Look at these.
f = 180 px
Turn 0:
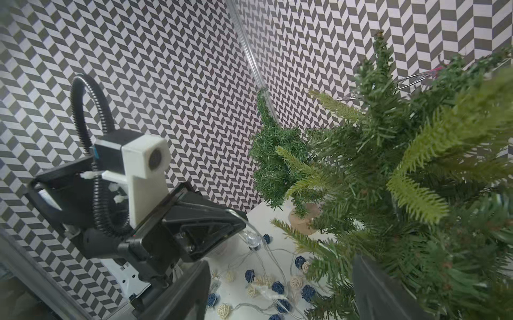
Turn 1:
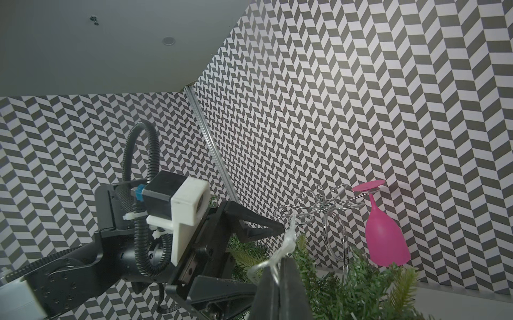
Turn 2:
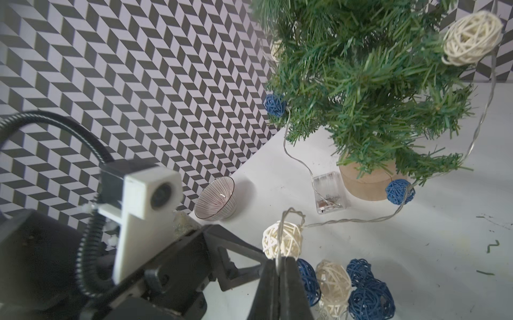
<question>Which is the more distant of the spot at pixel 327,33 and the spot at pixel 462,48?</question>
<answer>the spot at pixel 327,33</answer>
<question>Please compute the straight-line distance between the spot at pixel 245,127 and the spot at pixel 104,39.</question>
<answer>383 mm</answer>
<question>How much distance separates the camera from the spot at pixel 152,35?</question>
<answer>405 mm</answer>
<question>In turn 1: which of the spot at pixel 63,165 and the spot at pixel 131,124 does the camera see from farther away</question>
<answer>the spot at pixel 131,124</answer>
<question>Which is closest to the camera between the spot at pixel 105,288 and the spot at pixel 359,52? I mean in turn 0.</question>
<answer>the spot at pixel 359,52</answer>
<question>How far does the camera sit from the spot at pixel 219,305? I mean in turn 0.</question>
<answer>469 mm</answer>
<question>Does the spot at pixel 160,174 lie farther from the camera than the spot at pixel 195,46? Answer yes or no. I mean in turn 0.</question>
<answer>no</answer>
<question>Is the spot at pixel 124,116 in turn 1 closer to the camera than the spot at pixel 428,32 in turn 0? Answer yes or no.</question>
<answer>no</answer>
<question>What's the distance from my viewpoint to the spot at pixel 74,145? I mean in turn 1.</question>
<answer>644 mm</answer>
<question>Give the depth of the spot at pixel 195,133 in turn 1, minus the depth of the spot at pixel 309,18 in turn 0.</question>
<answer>385 mm</answer>
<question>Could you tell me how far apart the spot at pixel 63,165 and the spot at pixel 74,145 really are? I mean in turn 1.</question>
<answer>73 mm</answer>
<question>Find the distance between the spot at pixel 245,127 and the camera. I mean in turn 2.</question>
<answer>605 mm</answer>
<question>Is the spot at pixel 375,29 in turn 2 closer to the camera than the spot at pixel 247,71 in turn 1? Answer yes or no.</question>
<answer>yes</answer>
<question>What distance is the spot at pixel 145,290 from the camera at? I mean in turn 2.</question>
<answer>140 mm</answer>
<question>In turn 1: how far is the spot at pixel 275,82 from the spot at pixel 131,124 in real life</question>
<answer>645 mm</answer>
